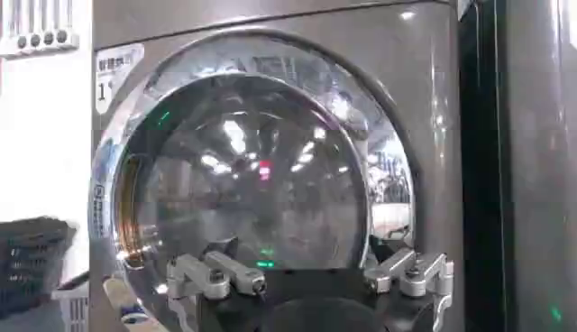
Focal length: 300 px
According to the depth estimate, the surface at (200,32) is 55.1 cm from the camera.
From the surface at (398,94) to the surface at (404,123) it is 4.7 cm.
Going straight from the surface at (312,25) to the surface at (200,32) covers 21.1 cm.
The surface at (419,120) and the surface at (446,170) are 8.5 cm apart.
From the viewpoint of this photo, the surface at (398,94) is 46.4 cm away.
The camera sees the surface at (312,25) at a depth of 49.9 cm.
